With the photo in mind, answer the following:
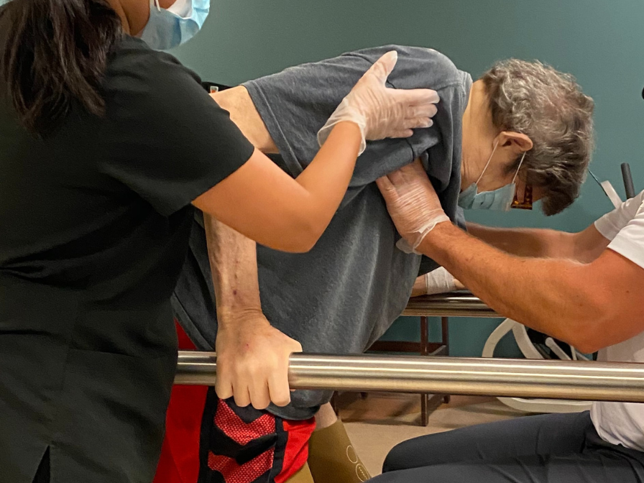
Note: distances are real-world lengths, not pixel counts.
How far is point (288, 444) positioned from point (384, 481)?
0.60 feet

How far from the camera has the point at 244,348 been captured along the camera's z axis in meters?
1.08

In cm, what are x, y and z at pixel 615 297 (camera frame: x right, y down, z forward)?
(47, 9, 119)

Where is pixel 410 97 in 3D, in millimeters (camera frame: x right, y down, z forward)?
(147, -241, 1272)

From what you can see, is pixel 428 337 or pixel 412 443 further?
pixel 428 337

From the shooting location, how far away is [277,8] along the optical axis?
186 inches

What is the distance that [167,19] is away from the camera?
43.5 inches

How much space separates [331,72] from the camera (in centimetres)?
131

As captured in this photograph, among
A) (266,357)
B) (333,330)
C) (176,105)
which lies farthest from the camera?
(333,330)

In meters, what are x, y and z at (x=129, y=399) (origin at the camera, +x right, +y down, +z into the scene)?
(-0.24, 0.20, 0.97)

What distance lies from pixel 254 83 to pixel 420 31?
3.40m

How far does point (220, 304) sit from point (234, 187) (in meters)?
0.36

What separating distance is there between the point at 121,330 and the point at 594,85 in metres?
3.81

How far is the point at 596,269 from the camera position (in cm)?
121

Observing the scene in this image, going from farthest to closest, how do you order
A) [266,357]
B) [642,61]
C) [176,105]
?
[642,61] > [266,357] > [176,105]

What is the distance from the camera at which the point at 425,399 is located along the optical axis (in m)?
4.05

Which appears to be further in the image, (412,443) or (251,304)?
(412,443)

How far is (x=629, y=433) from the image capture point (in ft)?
4.21

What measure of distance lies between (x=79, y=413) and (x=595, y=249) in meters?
1.25

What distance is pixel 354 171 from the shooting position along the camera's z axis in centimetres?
130

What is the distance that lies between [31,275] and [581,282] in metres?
0.82

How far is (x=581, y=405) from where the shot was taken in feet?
12.8

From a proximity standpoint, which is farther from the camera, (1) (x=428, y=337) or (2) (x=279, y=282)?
(1) (x=428, y=337)
